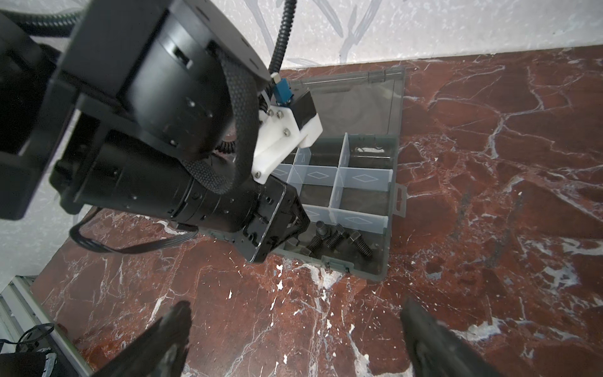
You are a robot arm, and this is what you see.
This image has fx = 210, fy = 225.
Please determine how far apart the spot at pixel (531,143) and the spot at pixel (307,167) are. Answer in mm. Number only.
313
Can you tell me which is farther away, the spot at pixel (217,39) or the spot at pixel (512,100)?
spot at pixel (512,100)
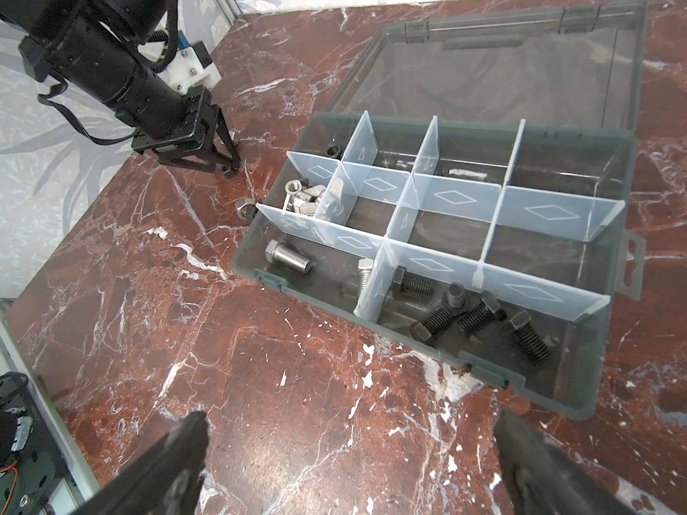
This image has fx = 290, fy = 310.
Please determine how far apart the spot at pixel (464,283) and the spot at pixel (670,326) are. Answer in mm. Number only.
135
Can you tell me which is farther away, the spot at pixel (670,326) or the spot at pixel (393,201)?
spot at pixel (393,201)
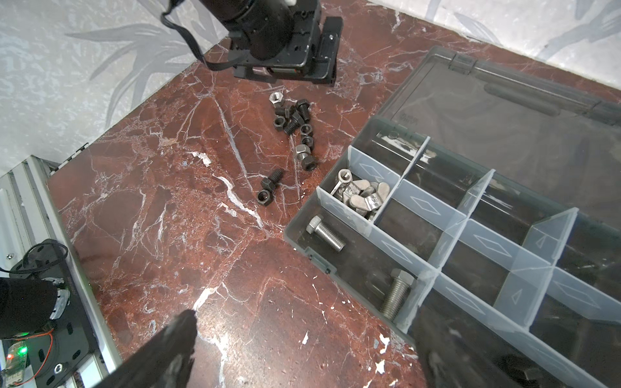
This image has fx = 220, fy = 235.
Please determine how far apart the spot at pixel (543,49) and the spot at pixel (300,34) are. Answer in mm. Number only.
428
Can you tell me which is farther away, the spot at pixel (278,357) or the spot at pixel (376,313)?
spot at pixel (278,357)
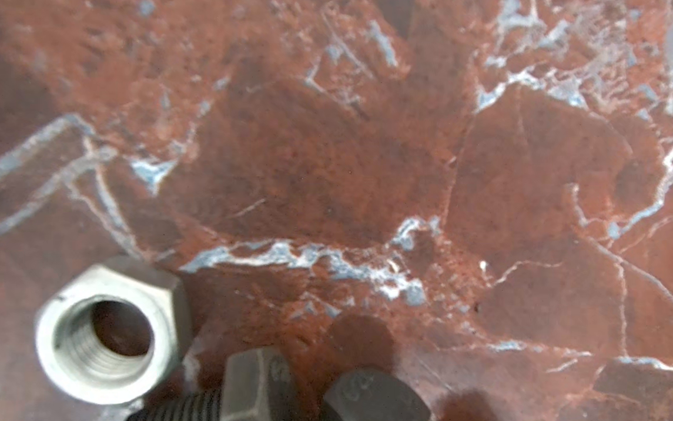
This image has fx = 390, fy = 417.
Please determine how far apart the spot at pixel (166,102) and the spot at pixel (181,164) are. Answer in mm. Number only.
12
